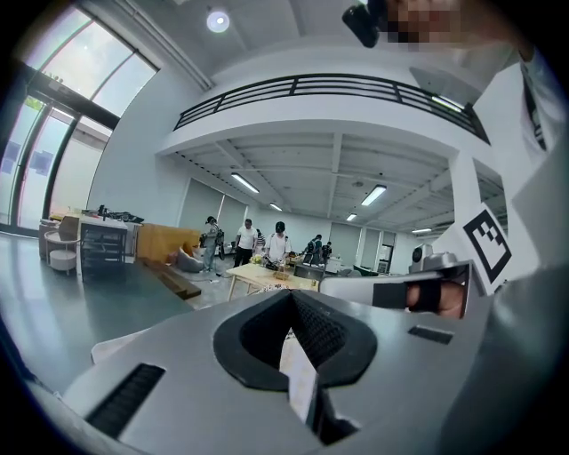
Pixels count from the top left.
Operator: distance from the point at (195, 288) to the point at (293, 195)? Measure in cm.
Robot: 383.9 cm
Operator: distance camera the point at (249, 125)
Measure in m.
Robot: 1.346 m
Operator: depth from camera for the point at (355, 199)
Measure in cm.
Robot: 355.2 cm
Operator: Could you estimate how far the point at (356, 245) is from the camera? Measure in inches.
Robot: 201.7 in
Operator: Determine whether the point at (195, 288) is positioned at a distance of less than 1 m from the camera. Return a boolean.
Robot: false
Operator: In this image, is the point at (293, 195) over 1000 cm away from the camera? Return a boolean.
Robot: false
